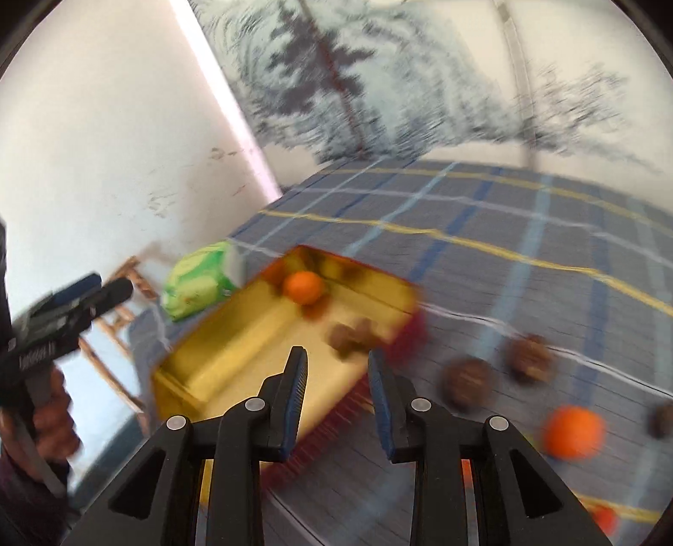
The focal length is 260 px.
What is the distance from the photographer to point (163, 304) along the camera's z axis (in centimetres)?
35.3

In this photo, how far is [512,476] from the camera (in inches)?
1.56

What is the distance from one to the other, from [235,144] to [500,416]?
123.2 cm

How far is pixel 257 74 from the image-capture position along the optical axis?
2.349 feet

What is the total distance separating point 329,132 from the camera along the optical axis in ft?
2.542

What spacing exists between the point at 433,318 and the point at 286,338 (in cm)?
15.1

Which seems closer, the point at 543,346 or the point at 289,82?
the point at 543,346

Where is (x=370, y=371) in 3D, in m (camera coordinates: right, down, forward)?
(0.014, 0.041, 0.103)

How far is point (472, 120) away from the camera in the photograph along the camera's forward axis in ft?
1.679

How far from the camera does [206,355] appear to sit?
0.265 m

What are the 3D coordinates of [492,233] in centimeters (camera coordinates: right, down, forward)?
(19.9, -5.2, 29.3)

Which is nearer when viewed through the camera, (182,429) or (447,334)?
(182,429)

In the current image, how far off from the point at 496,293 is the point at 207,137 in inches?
44.76

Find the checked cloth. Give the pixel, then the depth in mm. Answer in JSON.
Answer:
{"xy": [484, 234], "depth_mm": 295}

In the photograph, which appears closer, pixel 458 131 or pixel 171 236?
pixel 458 131

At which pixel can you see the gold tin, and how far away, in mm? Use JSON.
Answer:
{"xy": [232, 333], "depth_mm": 283}

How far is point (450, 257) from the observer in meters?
0.285

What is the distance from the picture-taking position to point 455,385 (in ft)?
0.513

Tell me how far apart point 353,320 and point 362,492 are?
0.163m
